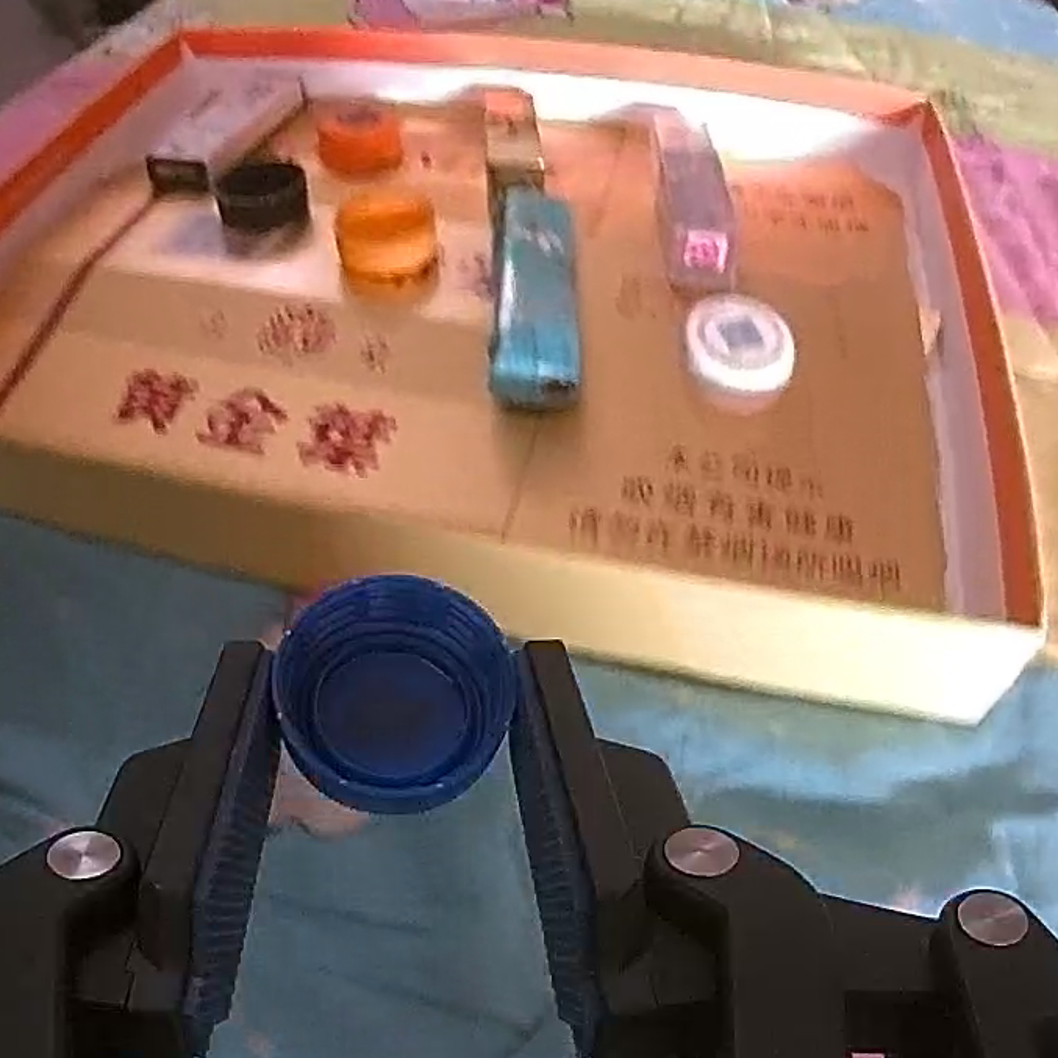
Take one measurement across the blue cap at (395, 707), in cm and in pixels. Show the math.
Real span: about 3.0 cm
Edges: (395, 575), (395, 813)
Span in the image = 813 - 575 = 238 px
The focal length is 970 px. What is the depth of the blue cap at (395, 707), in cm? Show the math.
Depth = focal length * real span / span in the image = 970 * 3.0 / 238 = 12.2 cm
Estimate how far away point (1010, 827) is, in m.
0.150
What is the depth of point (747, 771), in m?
0.168
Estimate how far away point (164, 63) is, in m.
0.369
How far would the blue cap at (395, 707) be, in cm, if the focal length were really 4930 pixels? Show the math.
Depth = focal length * real span / span in the image = 4930 * 3.0 / 238 = 62.1 cm
